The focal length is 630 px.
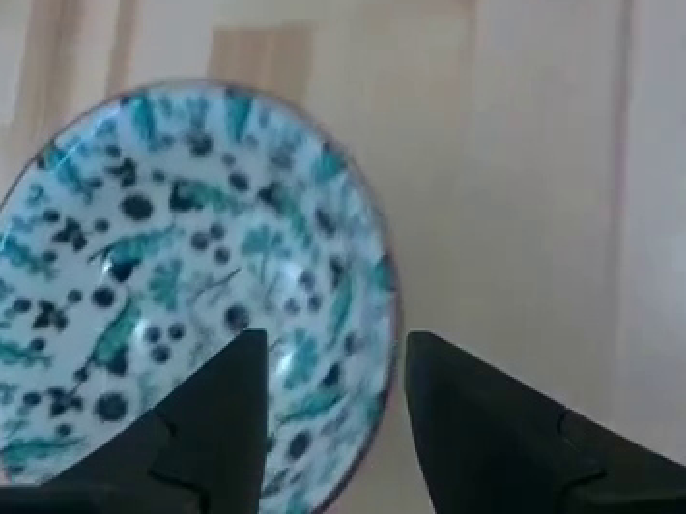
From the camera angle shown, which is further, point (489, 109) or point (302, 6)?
point (302, 6)

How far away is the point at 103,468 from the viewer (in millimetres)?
59

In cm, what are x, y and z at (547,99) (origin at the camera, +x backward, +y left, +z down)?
(-18.5, -5.8, -4.5)

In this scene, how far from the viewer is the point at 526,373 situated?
0.179 m

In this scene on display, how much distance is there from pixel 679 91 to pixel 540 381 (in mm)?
87

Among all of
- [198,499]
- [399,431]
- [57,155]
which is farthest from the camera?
[399,431]

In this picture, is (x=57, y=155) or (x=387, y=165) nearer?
(x=57, y=155)

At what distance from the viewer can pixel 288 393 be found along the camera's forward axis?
184mm

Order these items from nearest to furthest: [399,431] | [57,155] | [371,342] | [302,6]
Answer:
[371,342] < [57,155] < [399,431] < [302,6]

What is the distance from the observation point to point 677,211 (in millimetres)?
174

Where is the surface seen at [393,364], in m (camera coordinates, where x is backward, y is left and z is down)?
(-0.133, -0.010, 0.022)

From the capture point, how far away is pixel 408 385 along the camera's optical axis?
106 millimetres

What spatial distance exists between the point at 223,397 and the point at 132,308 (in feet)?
0.430

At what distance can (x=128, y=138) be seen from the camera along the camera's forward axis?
0.546 feet

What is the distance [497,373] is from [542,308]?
9.7 cm

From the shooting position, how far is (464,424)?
82mm

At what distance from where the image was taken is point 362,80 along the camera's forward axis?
201 mm

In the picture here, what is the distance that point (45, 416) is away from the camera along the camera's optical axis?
172mm

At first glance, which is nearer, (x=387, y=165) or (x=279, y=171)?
(x=279, y=171)

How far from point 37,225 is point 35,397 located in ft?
0.164

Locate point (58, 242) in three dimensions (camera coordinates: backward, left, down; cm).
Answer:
(-17.9, 8.5, -0.4)

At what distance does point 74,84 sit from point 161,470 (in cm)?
21.3

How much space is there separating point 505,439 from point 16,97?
24.1 centimetres
